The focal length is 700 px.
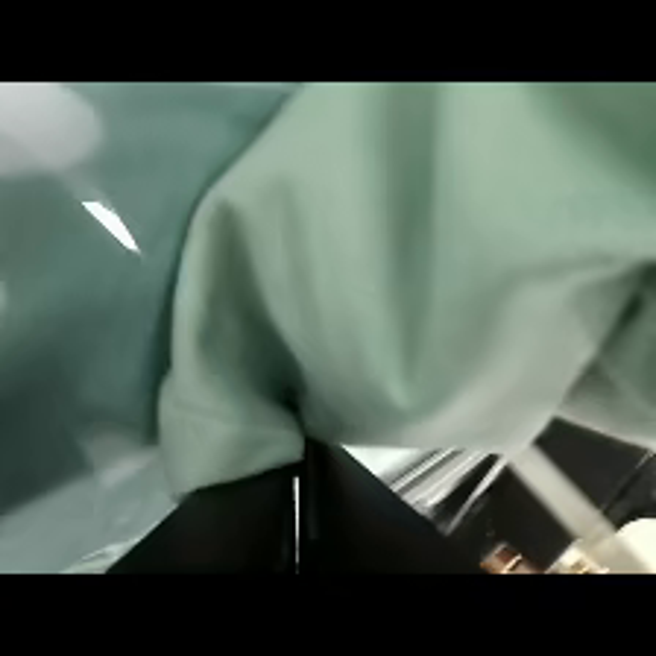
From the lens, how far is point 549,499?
17.37 inches

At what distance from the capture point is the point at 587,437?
1.633 ft

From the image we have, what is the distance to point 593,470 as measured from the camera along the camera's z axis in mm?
482

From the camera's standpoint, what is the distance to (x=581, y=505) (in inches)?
17.55

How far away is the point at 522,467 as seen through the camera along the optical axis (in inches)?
17.67

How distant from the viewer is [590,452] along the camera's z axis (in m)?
0.49

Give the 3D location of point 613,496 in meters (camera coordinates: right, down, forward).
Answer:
(0.207, 0.106, 0.471)

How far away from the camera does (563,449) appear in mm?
490

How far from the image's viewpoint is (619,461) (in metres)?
0.49

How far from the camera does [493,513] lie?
54.1cm
